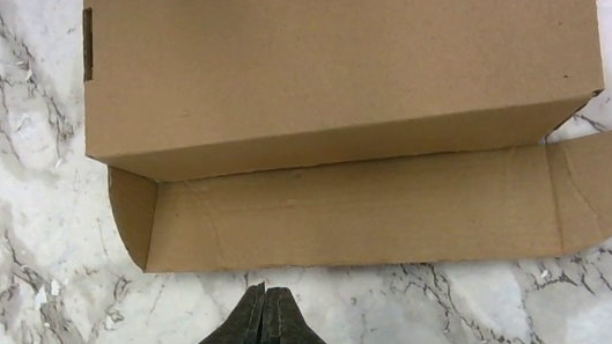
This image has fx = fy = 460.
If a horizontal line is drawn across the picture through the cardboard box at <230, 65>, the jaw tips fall below it.
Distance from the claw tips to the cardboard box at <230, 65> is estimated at 0.084 m.
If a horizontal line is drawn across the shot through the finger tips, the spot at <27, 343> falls below it.
